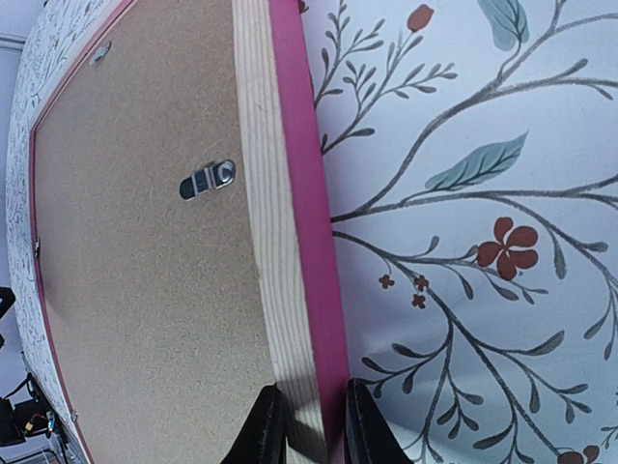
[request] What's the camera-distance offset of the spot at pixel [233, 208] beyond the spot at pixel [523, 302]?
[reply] Depth difference is 3 cm.
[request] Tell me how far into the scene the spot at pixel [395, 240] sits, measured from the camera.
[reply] Approximately 9 cm.
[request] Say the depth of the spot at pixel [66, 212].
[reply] It's roughly 19 cm from the lens.
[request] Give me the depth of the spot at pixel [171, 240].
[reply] The spot at pixel [171, 240] sits about 12 cm away.
